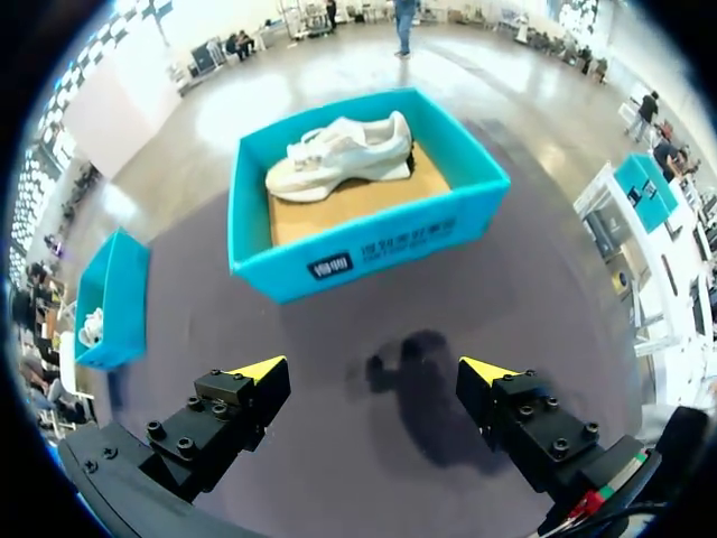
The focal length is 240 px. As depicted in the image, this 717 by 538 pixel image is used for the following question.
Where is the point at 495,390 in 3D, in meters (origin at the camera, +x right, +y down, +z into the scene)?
(0.046, 0.044, 0.074)

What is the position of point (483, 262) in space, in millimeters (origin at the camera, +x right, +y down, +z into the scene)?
(184, -21, 368)

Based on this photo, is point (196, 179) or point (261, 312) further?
point (196, 179)

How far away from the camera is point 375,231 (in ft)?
0.876

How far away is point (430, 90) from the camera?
1962mm

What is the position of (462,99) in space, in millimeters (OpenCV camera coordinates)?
(946, -1895, 1884)

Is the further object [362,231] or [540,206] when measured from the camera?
[540,206]

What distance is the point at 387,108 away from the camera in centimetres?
39.3

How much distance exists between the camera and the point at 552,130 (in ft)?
5.700

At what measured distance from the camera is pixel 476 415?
0.085 m

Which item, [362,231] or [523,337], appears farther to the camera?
[523,337]

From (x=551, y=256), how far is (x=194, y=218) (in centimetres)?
81.8

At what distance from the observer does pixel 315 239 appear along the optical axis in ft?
0.796

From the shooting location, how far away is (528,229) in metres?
0.387

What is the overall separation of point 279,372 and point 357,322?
0.247 metres

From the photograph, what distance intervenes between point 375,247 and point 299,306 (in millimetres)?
161

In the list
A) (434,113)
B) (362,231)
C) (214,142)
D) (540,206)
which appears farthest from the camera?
(214,142)

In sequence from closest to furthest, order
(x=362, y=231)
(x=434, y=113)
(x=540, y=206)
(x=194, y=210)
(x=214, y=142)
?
(x=362, y=231) < (x=434, y=113) < (x=540, y=206) < (x=194, y=210) < (x=214, y=142)

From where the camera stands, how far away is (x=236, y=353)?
338 millimetres

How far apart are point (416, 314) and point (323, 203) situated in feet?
0.865

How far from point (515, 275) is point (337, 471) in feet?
1.418

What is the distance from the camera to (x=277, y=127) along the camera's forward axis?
0.356 metres

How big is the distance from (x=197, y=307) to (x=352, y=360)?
12.97 inches
